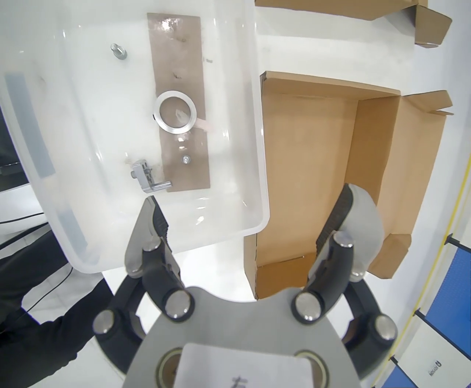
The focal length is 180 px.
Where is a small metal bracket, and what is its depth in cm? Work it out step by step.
Pixel: (145, 177)
Edges: (131, 165), (161, 190)
Apparent size = sqrt((161 - 131)**2 + (190 - 165)**2) = 39 px
True size ~ 4.6 cm
Distance = focal length * true size / apparent size = 180 * 4.6 / 39 = 21.2 cm
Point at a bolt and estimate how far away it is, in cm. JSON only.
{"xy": [117, 51], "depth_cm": 17.0}
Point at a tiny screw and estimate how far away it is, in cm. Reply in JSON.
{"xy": [186, 160], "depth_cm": 24.1}
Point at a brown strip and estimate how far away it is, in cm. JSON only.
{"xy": [177, 70], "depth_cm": 20.5}
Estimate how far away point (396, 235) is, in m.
0.435
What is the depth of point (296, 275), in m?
0.321
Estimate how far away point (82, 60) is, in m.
0.172
